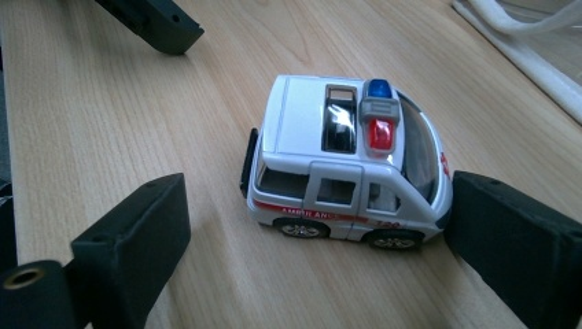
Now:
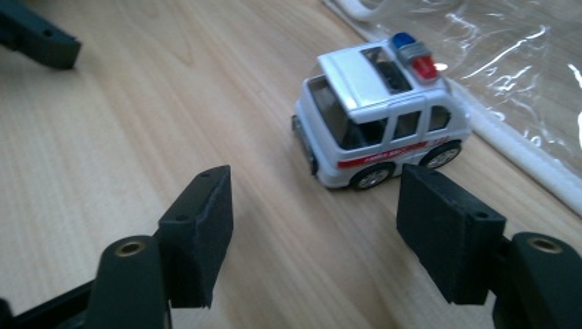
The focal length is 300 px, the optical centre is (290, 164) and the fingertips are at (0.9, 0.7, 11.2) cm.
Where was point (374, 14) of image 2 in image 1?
[532, 28]
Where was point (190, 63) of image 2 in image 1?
[307, 62]
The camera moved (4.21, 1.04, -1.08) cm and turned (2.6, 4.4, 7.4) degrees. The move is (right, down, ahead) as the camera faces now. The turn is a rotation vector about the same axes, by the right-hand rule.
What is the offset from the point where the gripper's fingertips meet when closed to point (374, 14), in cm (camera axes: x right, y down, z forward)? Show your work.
Match in image 1: (532, 28)
Lens distortion: small
With the camera's turn undone = (532, 28) rotated by (-2.6, -4.4, -7.4) degrees = (475, 25)
Shift in x = 475 − 374 = 101 px
Pixels from centre = 475 − 290 = 185 px
Depth = (focal length × move right − pixels from centre × move ahead) / shift = (300 × 4.21 − 185 × (-1.08)) / 101 = (1263 − (-199.8)) / 101 = 1462.8 / 101 = 14.5 cm
Right of the camera = (x − centre x) × depth / focal length = (374 − 290) × 14.5 / 300 = 4.1 cm
Down from the camera = (y − centre y) × depth / focal length = (14 − 164) × 14.5 / 300 = -7.2 cm
From the fingertips = (right, down, depth) − fingertips = (4.1, -7.2, 14.5) − (0.9, 0.7, 11.2) = (3.2, -7.9, 3.3) cm
Would closing now pinch that exact spot? no
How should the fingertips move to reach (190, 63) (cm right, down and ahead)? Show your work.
Match in image 1: (307, 62)
Lens distortion: small
With the camera's turn undone = (307, 62) rotated by (-2.6, -4.4, -7.4) degrees = (272, 77)
Shift in x = 272 − 190 = 82 px
Pixels from centre = 272 − 290 = -18 px
Depth = (focal length × move right − pixels from centre × move ahead) / shift = (300 × 4.21 − (-18) × (-1.08)) / 82 = (1263 − 19.44) / 82 = 1243.56 / 82 = 15.2 cm
Right of the camera = (x − centre x) × depth / focal length = (190 − 290) × 15.2 / 300 = -5.1 cm
Down from the camera = (y − centre y) × depth / focal length = (63 − 164) × 15.2 / 300 = -5.1 cm
From the fingertips = (right, down, depth) − fingertips = (-5.1, -5.1, 15.2) − (0.9, 0.7, 11.2) = (-6.0, -5.8, 4.0) cm
Would closing now pinch that exact spot? no
